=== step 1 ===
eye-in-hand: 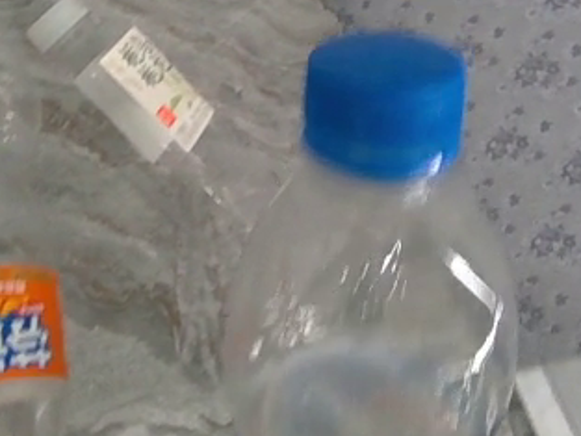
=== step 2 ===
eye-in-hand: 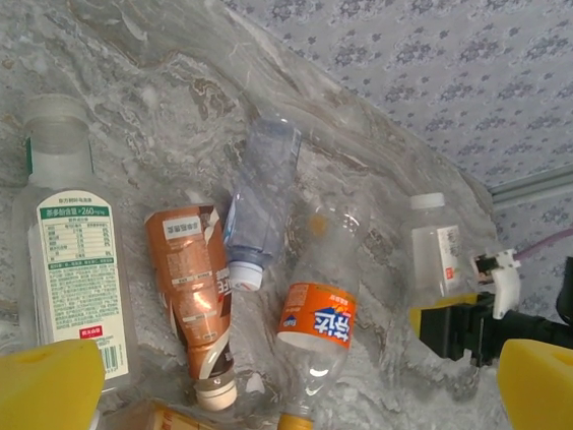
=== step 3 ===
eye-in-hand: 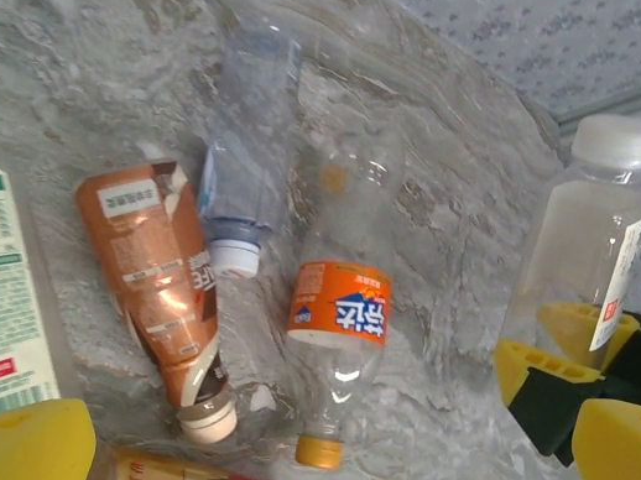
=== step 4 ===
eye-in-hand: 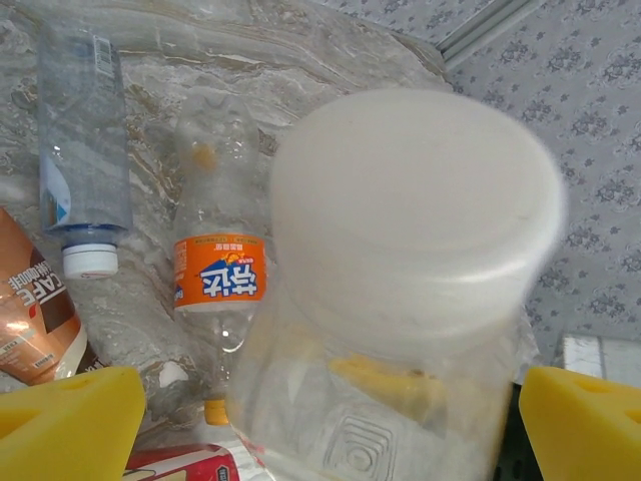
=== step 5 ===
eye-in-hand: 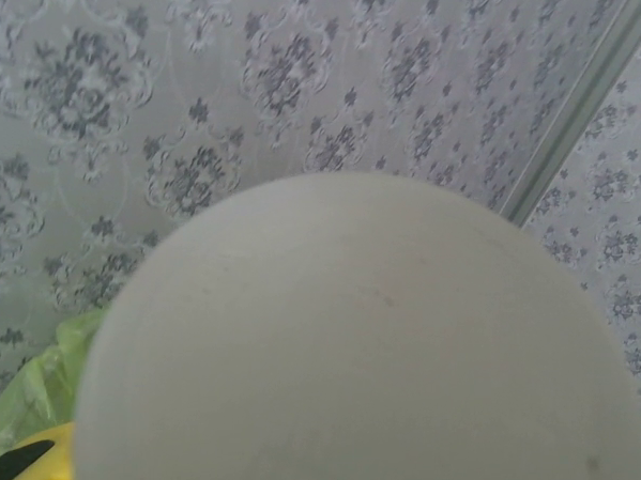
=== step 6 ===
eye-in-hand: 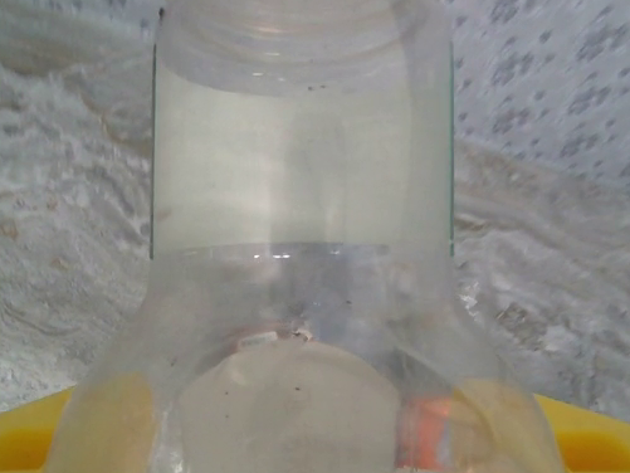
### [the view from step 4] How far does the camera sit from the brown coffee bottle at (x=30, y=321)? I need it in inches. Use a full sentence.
The brown coffee bottle at (x=30, y=321) has a depth from the camera of 8.5 in.

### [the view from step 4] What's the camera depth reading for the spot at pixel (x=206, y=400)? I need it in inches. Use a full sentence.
The spot at pixel (x=206, y=400) appears at a camera distance of 11.0 in.

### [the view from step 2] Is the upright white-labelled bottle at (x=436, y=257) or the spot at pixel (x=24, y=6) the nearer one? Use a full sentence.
In the depth comparison of the upright white-labelled bottle at (x=436, y=257) and the spot at pixel (x=24, y=6), the closer one is the spot at pixel (x=24, y=6).

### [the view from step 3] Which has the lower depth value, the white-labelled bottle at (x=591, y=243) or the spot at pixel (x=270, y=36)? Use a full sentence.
Between the white-labelled bottle at (x=591, y=243) and the spot at pixel (x=270, y=36), the lens is nearest to the white-labelled bottle at (x=591, y=243).

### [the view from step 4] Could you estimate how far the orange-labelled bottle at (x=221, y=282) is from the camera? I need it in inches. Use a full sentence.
The picture puts the orange-labelled bottle at (x=221, y=282) at a depth of 10.8 in.

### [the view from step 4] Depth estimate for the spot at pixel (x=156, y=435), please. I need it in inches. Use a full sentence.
The picture puts the spot at pixel (x=156, y=435) at a depth of 11.2 in.

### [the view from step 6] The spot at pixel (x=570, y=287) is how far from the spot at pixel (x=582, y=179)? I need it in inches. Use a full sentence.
A string stretched from the spot at pixel (x=582, y=179) to the spot at pixel (x=570, y=287) would measure 7.6 in.

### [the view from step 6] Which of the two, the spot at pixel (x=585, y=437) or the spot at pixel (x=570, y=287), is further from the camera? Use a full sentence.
When the spot at pixel (x=585, y=437) and the spot at pixel (x=570, y=287) are compared by camera distance, the farther is the spot at pixel (x=570, y=287).

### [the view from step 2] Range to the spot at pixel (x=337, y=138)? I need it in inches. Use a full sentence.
The distance from the camera to the spot at pixel (x=337, y=138) is 21.6 in.

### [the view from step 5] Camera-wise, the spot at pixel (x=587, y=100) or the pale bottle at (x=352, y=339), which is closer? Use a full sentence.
Out of the spot at pixel (x=587, y=100) and the pale bottle at (x=352, y=339), closest to the camera is the pale bottle at (x=352, y=339).

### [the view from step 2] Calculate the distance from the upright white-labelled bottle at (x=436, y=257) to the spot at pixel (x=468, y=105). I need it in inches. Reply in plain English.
Straight-line distance, the upright white-labelled bottle at (x=436, y=257) to the spot at pixel (x=468, y=105): 12.2 in.

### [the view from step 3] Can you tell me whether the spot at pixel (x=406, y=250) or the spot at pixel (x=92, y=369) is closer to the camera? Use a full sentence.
Between the spot at pixel (x=406, y=250) and the spot at pixel (x=92, y=369), the one more in the foreground is the spot at pixel (x=92, y=369).

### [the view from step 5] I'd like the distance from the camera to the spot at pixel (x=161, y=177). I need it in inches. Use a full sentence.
The spot at pixel (x=161, y=177) lies at roughly 9.7 in from the camera.

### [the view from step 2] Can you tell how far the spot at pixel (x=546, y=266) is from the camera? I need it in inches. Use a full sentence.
The picture puts the spot at pixel (x=546, y=266) at a depth of 31.1 in.

